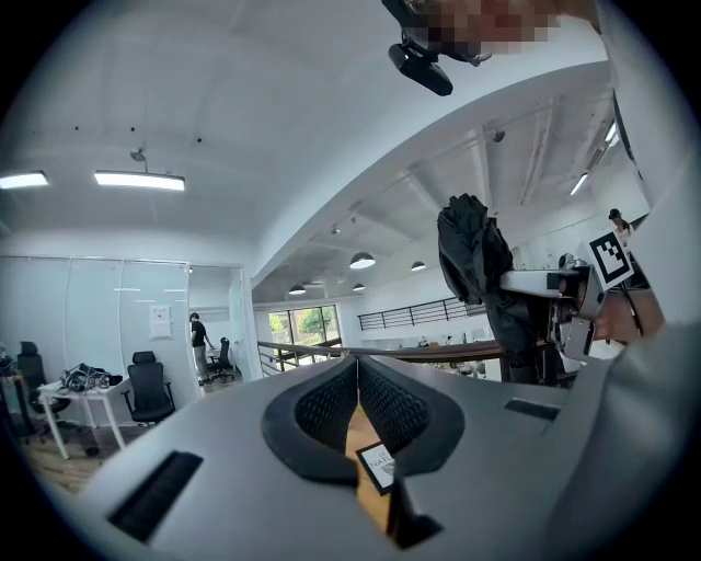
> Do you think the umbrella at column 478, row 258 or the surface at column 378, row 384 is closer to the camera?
The surface at column 378, row 384.
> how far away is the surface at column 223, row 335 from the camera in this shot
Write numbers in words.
Three hundred fifty-one centimetres.
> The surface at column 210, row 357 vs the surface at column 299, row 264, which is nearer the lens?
The surface at column 210, row 357.
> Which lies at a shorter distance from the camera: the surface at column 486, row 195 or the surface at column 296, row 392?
The surface at column 296, row 392.
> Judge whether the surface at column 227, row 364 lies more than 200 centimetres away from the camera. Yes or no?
Yes.
